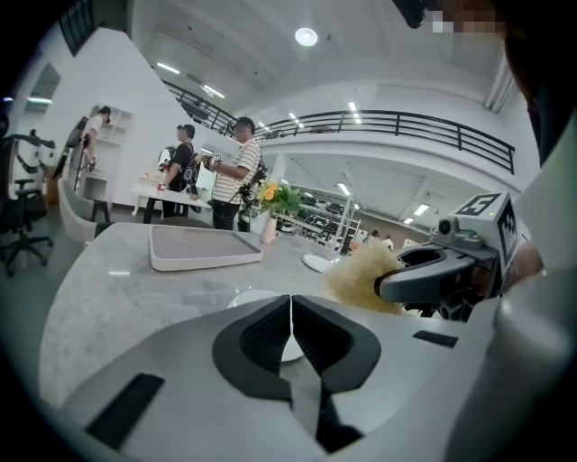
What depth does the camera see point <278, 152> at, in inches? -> 141.7 inches
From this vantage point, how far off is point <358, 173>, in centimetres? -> 347.8 centimetres
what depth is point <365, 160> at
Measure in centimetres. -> 237.6 centimetres
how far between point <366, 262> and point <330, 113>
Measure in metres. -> 4.006 metres
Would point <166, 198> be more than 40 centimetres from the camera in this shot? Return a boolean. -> true
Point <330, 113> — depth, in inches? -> 106.3 inches
